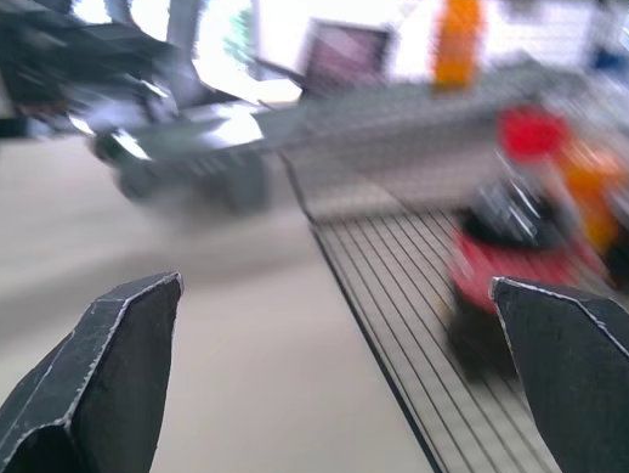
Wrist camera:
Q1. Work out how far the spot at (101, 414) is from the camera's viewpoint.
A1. 6.3 cm

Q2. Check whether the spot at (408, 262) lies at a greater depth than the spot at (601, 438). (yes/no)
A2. Yes

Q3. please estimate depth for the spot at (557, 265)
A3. 24.5 cm

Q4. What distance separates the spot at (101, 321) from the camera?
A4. 7.0 cm

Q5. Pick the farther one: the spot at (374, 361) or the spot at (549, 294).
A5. The spot at (374, 361)

